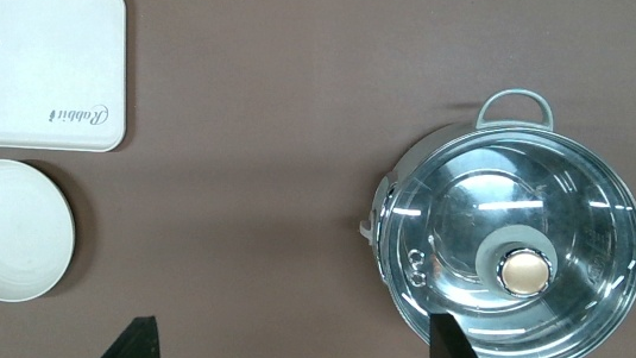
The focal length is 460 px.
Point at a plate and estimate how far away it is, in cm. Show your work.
Location: (6, 215)
Edge pixels: (8, 161), (8, 301)
Apparent span = 301 - 161 = 140 px
Physical span ≈ 19.7 cm
Distance = focal length × physical span / apparent span = 460 × 19.7 / 140 = 64.7 cm
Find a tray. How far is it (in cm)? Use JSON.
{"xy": [32, 51], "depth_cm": 61.7}
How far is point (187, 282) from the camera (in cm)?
62.2
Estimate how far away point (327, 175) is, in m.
0.586
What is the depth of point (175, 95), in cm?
60.2
